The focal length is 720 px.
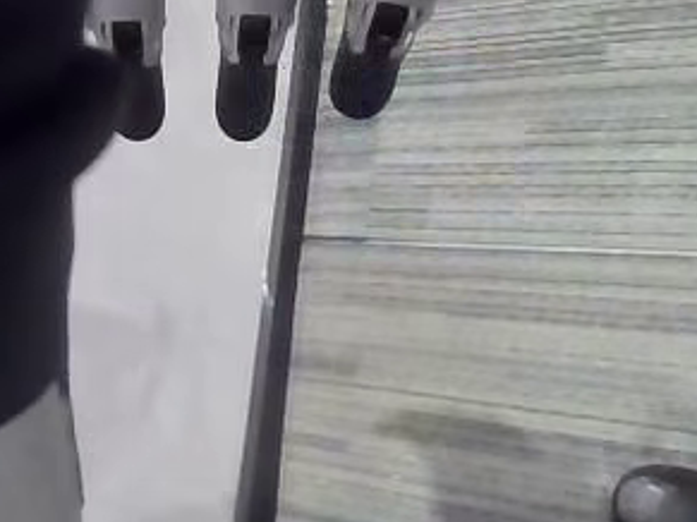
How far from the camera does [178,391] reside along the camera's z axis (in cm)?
56.3

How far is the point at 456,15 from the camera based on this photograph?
0.753 m

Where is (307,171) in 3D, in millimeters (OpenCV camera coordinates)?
(-43, -93, 761)

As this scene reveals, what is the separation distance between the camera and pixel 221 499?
62.9 centimetres

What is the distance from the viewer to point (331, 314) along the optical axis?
712 mm

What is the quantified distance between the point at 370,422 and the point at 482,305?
14.4 cm

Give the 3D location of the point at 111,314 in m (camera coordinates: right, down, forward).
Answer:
(-0.163, 0.037, 0.479)

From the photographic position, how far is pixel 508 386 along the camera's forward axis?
25.47 inches

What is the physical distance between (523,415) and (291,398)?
20.6cm

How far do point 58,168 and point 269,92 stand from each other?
127mm

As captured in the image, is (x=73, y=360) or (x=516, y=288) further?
(x=516, y=288)

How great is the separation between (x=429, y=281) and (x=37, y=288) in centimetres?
63.7

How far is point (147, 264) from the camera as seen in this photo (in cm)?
52.3

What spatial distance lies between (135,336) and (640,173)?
43.5 centimetres

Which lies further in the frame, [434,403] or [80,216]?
[434,403]

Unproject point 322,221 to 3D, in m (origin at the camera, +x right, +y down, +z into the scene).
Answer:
(-0.028, -0.040, 0.741)

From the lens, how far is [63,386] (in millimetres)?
72

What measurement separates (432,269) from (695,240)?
0.199 metres

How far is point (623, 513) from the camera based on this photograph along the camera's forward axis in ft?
1.964

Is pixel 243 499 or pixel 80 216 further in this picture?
pixel 243 499

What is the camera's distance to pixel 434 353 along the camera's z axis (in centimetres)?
67.2
